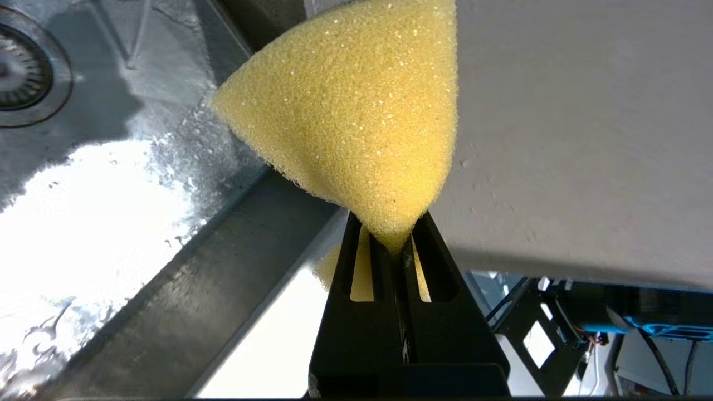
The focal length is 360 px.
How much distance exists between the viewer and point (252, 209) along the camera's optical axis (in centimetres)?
48.7

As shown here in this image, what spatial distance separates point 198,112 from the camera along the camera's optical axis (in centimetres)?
50.3

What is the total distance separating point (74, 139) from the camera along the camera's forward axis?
41.8 centimetres

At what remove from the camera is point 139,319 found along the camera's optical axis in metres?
0.434

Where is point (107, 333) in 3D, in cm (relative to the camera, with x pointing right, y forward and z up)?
(-30.2, 42.9, -15.5)

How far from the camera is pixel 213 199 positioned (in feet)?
1.679

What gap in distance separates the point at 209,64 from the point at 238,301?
335 mm

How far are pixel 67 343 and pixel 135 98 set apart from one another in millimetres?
301

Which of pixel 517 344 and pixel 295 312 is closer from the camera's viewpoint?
pixel 295 312

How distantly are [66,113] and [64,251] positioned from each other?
0.523 feet

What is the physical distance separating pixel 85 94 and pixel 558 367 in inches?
29.14

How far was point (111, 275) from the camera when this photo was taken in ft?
1.420

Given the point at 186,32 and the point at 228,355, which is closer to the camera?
the point at 228,355

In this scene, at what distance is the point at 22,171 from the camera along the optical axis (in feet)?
1.276

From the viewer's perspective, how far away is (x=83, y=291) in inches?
16.34

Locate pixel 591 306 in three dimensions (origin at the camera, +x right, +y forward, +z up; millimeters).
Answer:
(326, 501, -141)

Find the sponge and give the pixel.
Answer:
(356,111)

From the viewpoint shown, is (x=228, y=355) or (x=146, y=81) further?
(x=146, y=81)
